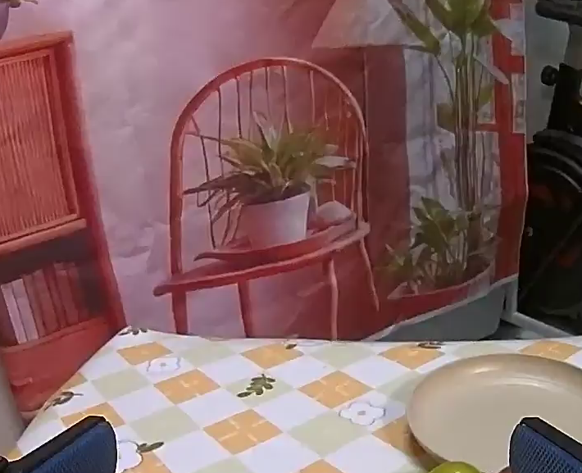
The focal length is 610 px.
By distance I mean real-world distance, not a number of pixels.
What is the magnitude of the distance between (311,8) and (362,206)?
15.70 inches

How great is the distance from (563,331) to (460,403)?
107.0 centimetres

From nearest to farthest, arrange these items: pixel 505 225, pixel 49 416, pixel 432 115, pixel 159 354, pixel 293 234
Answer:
pixel 49 416, pixel 159 354, pixel 293 234, pixel 432 115, pixel 505 225

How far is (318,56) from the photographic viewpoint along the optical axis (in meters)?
1.075

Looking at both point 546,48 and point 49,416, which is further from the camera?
point 546,48

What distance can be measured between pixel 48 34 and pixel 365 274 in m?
0.764

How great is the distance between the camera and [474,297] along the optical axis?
4.748 feet

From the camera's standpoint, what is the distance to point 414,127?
124.2 cm

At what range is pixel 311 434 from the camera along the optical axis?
0.538 meters

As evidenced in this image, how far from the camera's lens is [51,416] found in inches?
23.35

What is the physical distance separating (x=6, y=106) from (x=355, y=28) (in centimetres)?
63.7

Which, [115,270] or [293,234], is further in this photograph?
[293,234]

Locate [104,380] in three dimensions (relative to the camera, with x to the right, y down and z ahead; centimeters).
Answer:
(-21.2, 16.0, 65.8)

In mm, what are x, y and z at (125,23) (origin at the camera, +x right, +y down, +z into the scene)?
(-252, -327, 875)

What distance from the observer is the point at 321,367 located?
2.150 ft

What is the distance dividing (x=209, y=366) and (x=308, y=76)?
0.599 meters

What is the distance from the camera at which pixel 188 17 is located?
0.927 meters

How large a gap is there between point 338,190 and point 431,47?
1.217 ft

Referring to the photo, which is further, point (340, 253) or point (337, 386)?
point (340, 253)

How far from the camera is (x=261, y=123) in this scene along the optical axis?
104.5cm

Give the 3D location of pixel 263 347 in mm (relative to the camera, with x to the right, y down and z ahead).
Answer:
(-32, 128, 707)

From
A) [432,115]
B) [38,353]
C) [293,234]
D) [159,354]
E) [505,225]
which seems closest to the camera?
[159,354]

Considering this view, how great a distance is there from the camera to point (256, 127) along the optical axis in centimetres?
104.2
